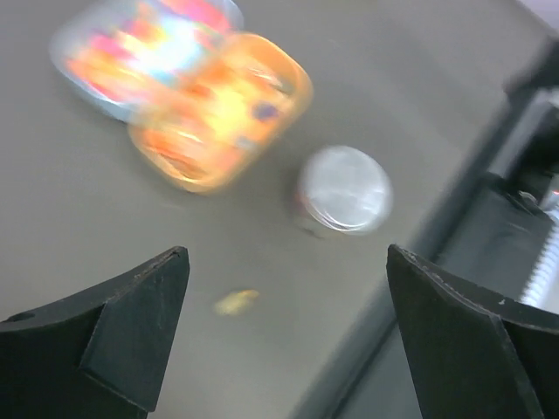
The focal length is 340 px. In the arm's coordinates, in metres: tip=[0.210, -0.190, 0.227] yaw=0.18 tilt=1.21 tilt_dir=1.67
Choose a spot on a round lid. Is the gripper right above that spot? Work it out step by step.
Round lid: at (346, 187)
Where the gripper would land: (245, 294)
Error right in the image ≈ 0.088 m
Error up in the image ≈ 0.097 m
Image right, in the arm's axes = (cos(yaw), sin(yaw)) = (cos(0.18), sin(0.18)) = (0.984, 0.179)
Image up, in the arm's axes = (-sin(yaw), cos(yaw)) = (-0.179, 0.984)
Move = error right × image right + error up × image up = 0.088 × (0.984, 0.179) + 0.097 × (-0.179, 0.984) = (0.069, 0.111) m
Target = tip + move = (0.210, -0.190) + (0.069, 0.111) = (0.279, -0.079) m
Distance to move = √(0.069² + 0.111²) = 0.131 m
Lined up (within 0.02 m)? 0.131 ≥ 0.02, so no
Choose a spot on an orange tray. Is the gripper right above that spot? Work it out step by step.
Orange tray: at (247, 47)
Where the gripper would land: (245, 294)
Error right in the image ≈ -0.012 m
Error up in the image ≈ 0.274 m
Image right, in the arm's axes = (cos(yaw), sin(yaw)) = (cos(0.18), sin(0.18)) = (0.984, 0.179)
Image up, in the arm's axes = (-sin(yaw), cos(yaw)) = (-0.179, 0.984)
Move = error right × image right + error up × image up = -0.012 × (0.984, 0.179) + 0.274 × (-0.179, 0.984) = (-0.061, 0.267) m
Target = tip + move = (0.210, -0.190) + (-0.061, 0.267) = (0.149, 0.077) m
Distance to move = √((-0.061)² + 0.267²) = 0.274 m
Lined up (within 0.02 m)? 0.274 ≥ 0.02, so no
